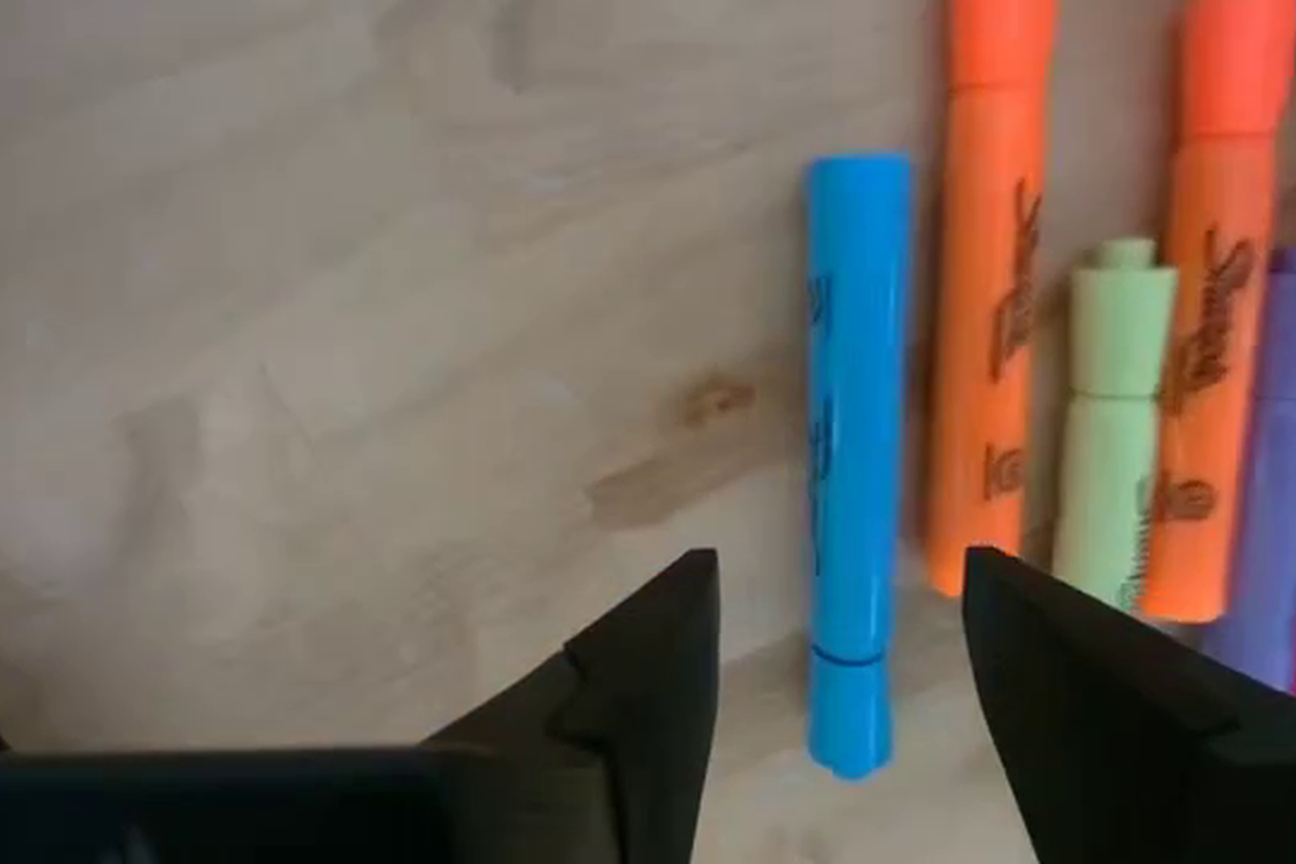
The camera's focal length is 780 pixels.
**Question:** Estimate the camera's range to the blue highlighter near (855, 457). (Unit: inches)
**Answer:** 5.8

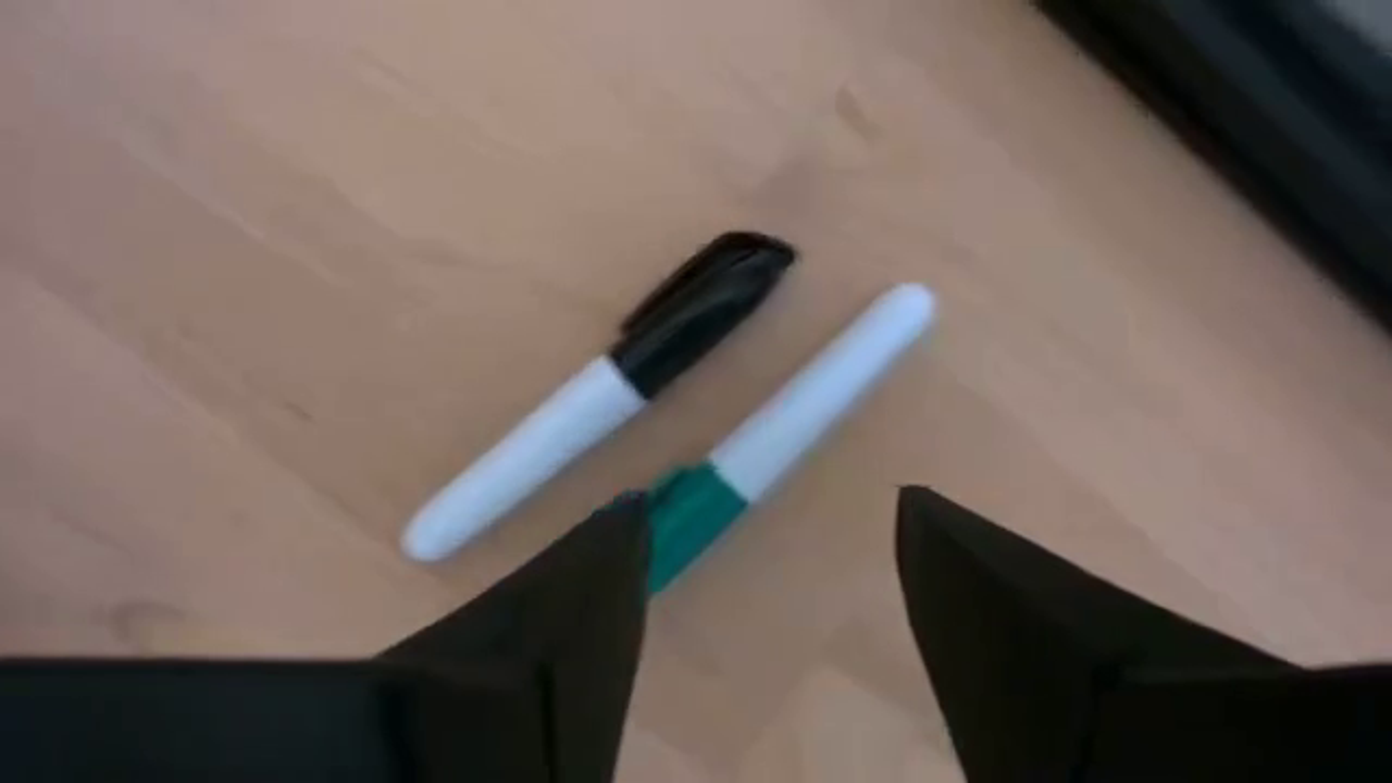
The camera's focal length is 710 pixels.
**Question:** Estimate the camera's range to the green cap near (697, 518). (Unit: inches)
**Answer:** 5.3

